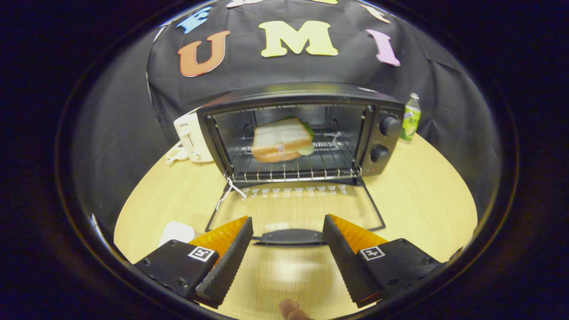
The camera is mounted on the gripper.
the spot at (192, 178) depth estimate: 317 mm
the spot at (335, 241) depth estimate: 101 mm
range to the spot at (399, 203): 200 mm
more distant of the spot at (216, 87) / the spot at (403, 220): the spot at (216, 87)
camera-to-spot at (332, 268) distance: 134 mm
